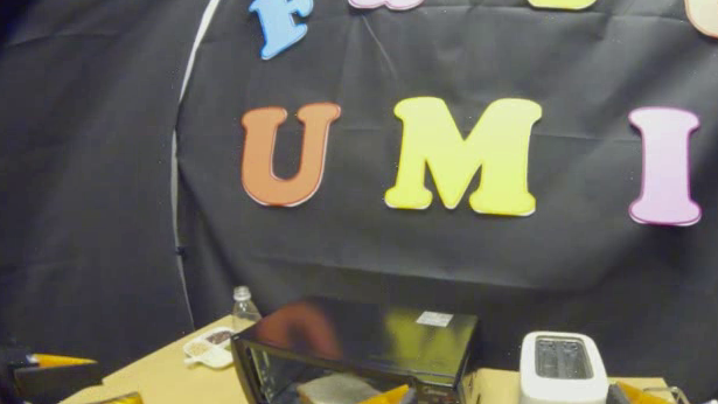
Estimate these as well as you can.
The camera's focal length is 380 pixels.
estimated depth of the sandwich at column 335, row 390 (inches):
19.4
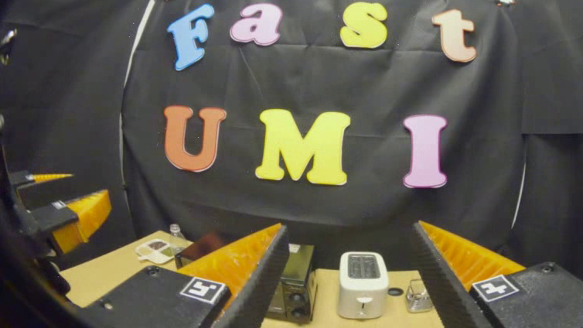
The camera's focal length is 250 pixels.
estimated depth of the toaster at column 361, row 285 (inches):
19.8
